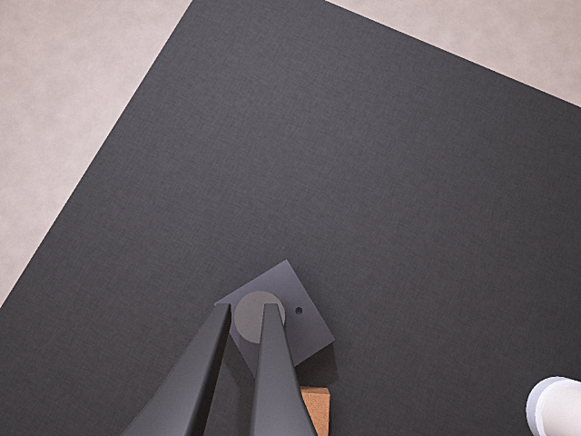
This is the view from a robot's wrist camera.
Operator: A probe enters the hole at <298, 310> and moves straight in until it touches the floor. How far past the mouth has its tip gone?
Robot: approximately 0.007 meters
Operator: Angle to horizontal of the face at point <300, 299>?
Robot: approximately 0 deg
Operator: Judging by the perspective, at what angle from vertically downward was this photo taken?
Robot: approximately 11 deg
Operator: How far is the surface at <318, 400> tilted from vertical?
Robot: approximately 90 deg
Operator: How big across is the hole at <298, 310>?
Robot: approximately 0.008 meters
